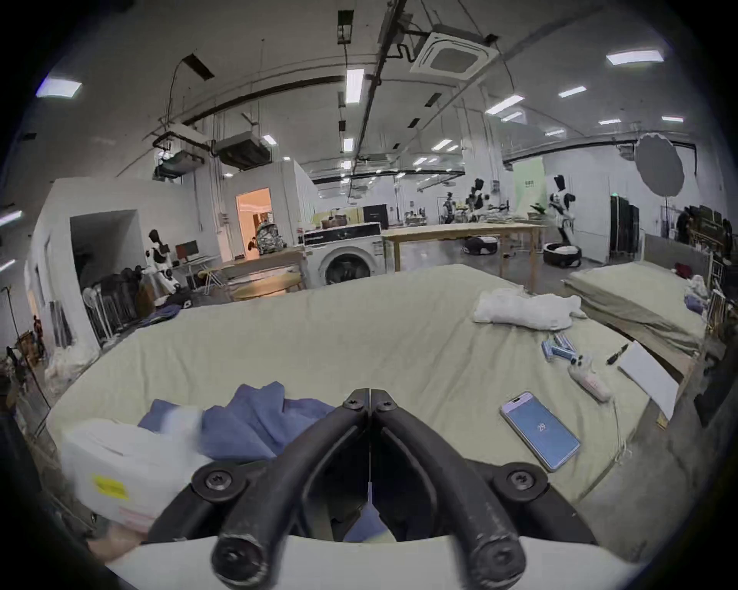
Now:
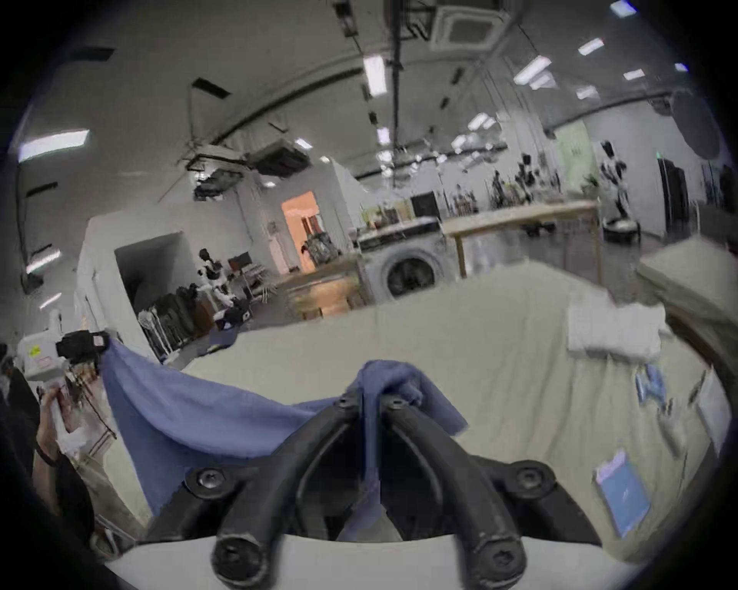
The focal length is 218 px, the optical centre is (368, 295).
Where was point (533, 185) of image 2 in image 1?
[481, 208]
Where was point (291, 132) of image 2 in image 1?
[260, 126]
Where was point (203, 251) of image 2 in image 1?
[153, 232]
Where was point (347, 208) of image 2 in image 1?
[300, 211]
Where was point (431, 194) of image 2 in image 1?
[384, 206]
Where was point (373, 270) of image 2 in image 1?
[313, 262]
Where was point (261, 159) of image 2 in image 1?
[225, 148]
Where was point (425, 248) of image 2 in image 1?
[364, 247]
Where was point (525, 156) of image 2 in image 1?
[478, 180]
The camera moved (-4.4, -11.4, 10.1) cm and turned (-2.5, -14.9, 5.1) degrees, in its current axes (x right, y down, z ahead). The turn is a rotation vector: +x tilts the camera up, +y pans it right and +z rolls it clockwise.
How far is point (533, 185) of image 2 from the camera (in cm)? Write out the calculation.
Match in image 1: (481, 208)
Lens distortion: too large to triangulate
Depth by eye ≈ 291.5 cm
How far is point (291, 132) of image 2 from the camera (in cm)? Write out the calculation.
Match in image 1: (260, 126)
Lens distortion: too large to triangulate
Depth by eye ≈ 634.5 cm
